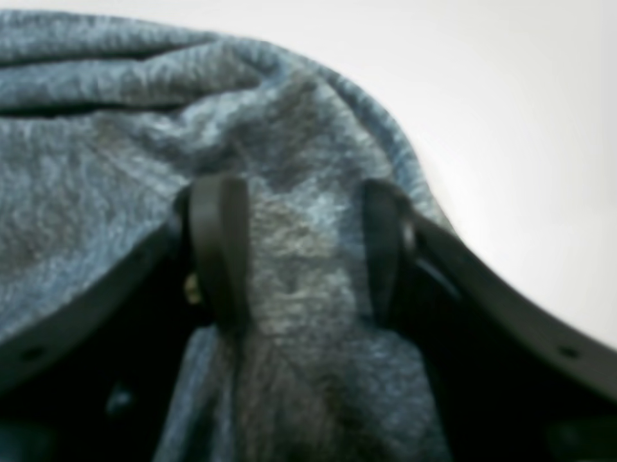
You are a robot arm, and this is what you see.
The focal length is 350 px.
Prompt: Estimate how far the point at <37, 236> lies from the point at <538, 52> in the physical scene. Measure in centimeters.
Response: 18.7 cm

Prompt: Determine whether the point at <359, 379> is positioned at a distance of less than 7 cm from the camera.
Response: No

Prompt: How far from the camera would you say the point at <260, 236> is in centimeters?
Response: 11.0 cm

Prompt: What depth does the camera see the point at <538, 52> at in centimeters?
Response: 13.1 cm

